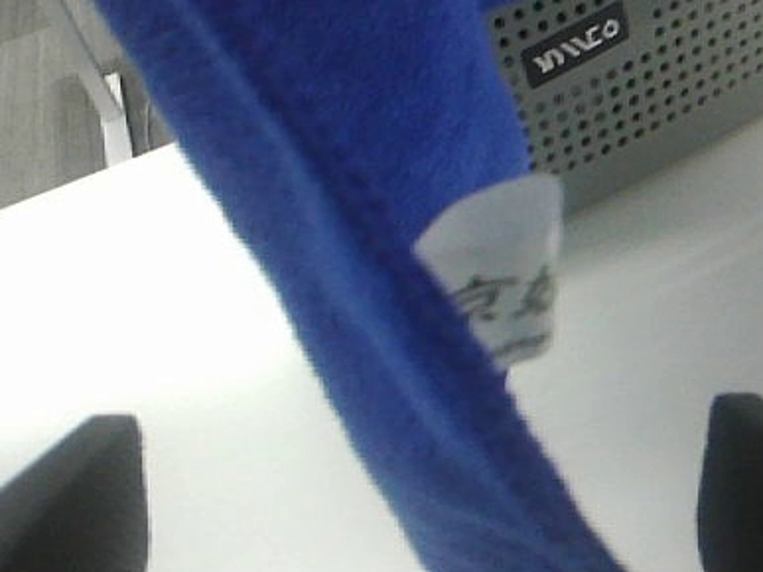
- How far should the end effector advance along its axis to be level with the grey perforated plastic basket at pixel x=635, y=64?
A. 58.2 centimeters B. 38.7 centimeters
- B. 38.7 centimeters
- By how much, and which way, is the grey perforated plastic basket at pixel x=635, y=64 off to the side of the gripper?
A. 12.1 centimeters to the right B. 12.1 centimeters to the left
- A. 12.1 centimeters to the right
